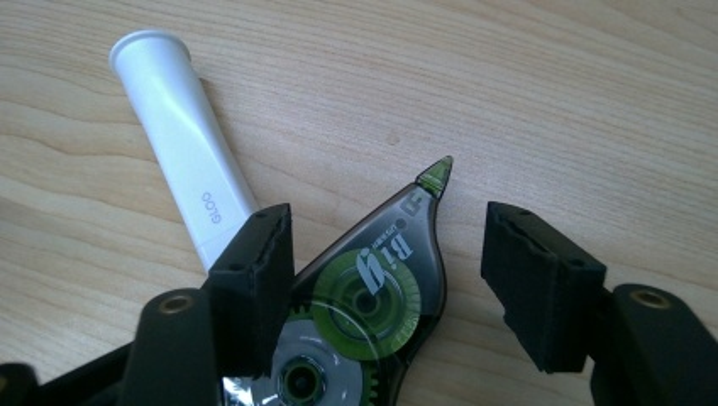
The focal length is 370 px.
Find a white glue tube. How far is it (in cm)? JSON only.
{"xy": [151, 66], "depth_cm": 12.1}
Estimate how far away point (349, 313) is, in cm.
10.3
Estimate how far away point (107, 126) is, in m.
0.143
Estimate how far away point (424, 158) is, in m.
0.131
